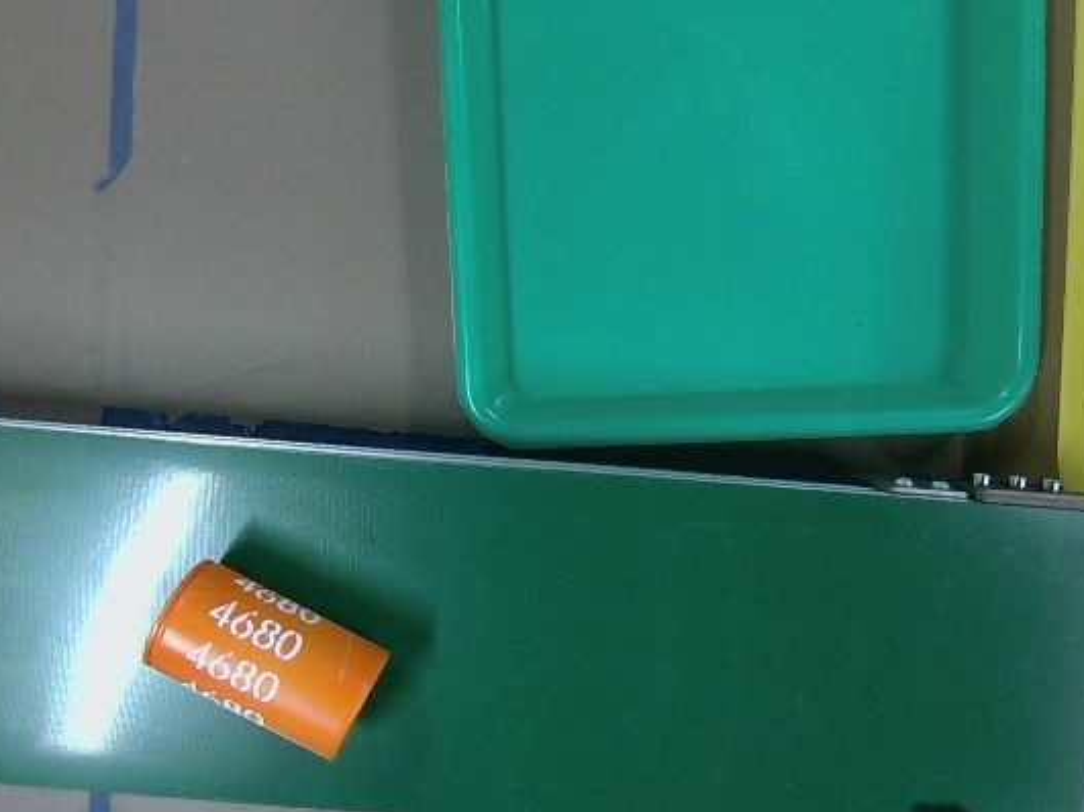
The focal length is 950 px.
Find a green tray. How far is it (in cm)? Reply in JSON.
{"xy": [748, 219], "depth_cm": 42.4}
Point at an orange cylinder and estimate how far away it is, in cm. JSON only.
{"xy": [235, 641], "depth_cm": 36.4}
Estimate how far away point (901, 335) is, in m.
0.43
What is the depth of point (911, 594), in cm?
38.2
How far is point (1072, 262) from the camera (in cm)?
40.0
